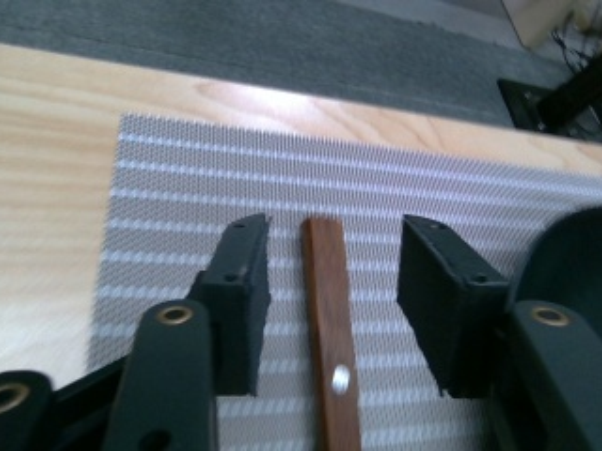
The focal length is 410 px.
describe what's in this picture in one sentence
a robot gripper's two black fingers are open around a brown wooden-looking strip with a silver spot, on a striped grey placemat on a light wood table.
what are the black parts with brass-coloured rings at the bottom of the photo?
the gripper's fingers
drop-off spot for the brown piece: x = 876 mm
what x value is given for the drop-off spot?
the drop-off spot is at x = 876 mm.
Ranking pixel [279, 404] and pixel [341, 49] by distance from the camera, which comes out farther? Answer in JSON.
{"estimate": "pixel [341, 49]"}
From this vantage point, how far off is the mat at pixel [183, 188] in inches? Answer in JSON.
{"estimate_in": 6.4}
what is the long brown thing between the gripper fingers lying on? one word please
placemat
